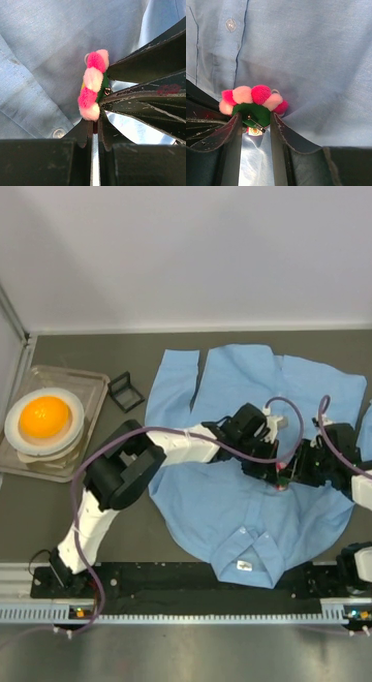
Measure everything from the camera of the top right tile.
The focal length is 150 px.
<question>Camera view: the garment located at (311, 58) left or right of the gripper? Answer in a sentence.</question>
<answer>To reach the garment located at (311, 58), the hand has to go right.</answer>
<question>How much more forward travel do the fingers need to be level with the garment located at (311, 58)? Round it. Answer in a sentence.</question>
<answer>Only counting the approach direction, the garment located at (311, 58) is forward of the fingertip plane by 2 cm.</answer>
